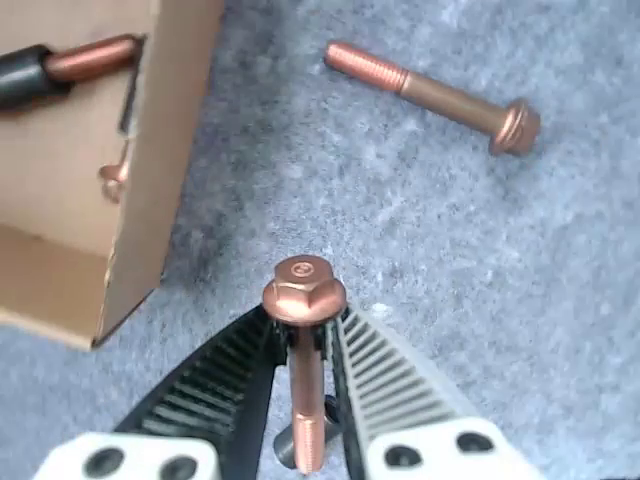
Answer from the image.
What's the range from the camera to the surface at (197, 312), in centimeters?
20.1 cm
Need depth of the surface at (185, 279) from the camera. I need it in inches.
7.7 in
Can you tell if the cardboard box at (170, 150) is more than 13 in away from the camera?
No
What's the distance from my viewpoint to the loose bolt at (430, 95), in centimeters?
15.1 cm
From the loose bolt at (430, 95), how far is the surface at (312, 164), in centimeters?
4.9 cm
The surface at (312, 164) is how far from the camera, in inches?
6.8 in
